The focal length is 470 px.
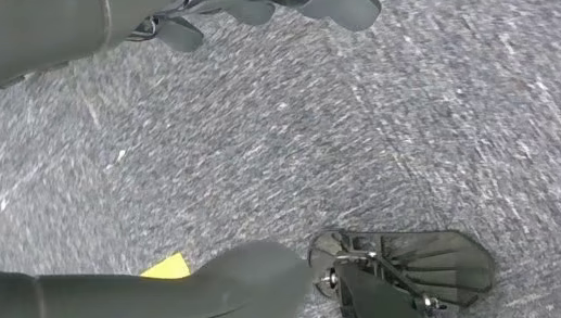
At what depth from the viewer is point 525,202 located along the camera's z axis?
40.9 centimetres

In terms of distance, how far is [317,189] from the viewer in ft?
1.55

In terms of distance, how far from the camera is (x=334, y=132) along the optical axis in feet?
1.53

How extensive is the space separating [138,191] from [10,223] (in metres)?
0.23

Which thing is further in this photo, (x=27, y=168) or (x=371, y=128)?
(x=27, y=168)

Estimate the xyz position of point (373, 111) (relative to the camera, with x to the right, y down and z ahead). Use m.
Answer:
(0.088, -0.046, 0.451)

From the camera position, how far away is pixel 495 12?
0.41 m

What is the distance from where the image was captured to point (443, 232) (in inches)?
16.78

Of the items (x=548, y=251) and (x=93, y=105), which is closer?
(x=548, y=251)

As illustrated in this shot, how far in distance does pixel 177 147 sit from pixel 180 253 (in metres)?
0.12

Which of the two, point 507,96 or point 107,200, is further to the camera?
point 107,200

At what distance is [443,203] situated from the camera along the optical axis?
0.43 meters

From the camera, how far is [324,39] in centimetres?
46.6

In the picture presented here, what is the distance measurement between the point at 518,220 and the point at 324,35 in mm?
243

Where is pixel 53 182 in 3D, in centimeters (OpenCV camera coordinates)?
(-29.8, 3.1, 60.5)

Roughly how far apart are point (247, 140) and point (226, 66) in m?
0.08

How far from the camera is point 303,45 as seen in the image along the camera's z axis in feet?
1.55

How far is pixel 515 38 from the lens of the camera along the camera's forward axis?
40.7 centimetres

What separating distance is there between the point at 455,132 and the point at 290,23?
0.636ft

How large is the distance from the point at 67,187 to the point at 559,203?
0.54 meters

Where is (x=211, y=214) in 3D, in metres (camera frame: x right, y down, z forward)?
(-0.077, 0.060, 0.516)
